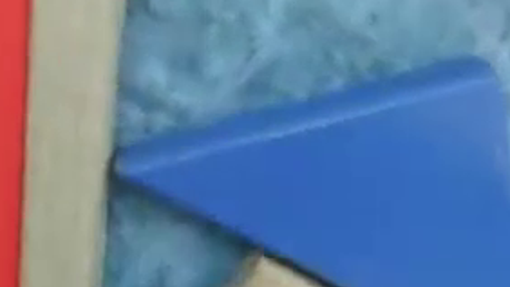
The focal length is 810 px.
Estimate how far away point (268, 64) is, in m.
0.10
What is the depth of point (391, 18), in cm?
10.0
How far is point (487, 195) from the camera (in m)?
0.10
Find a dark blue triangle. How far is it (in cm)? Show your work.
Location: (377, 185)
Edges: (323, 281), (430, 68)
Size in the image = √((430 - 323)² + (281 - 68)²) = 238 px
Actual size ≈ 3.0 cm
Distance from the camera = focal length · actual size / size in the image = 810 · 3.0 / 238 = 10.2 cm
